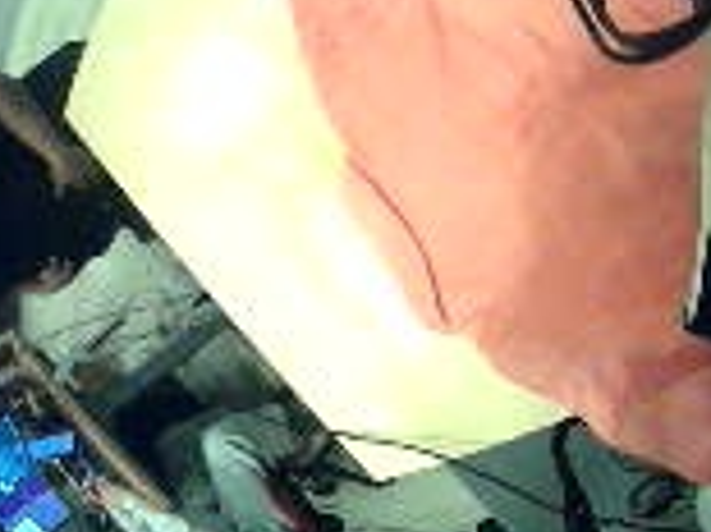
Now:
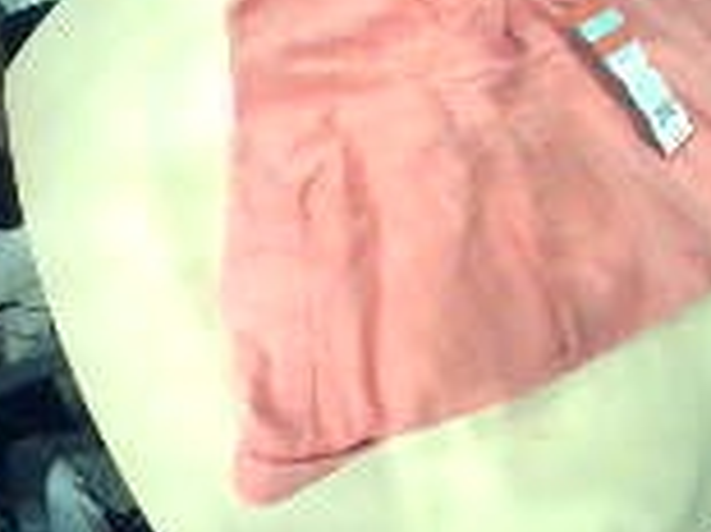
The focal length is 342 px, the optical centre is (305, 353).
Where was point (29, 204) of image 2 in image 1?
[140, 198]
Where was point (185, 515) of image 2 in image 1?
[342, 382]
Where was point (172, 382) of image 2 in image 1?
[306, 267]
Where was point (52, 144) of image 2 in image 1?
[144, 141]
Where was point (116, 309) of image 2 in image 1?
[246, 232]
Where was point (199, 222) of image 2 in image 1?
[291, 140]
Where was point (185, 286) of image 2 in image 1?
[296, 189]
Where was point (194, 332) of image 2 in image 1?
[313, 219]
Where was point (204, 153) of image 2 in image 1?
[276, 94]
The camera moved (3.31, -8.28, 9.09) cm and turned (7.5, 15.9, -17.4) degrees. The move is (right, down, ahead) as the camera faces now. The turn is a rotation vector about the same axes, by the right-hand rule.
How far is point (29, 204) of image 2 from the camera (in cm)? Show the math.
In image 1: (140, 198)
Lens distortion: too large to triangulate
Depth ≈ 29.4 cm
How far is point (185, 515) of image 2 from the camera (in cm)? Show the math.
In image 1: (342, 382)
Lens distortion: too large to triangulate
Depth ≈ 32.4 cm
